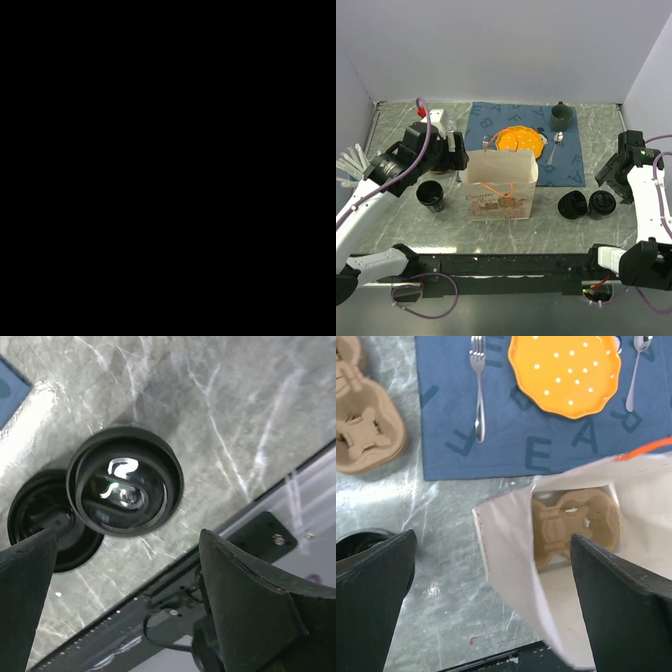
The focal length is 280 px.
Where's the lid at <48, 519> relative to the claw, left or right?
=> left
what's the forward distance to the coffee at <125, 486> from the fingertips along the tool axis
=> 5.0cm
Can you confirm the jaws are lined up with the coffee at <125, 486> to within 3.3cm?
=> yes
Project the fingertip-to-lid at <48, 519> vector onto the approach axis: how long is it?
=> 7.3cm
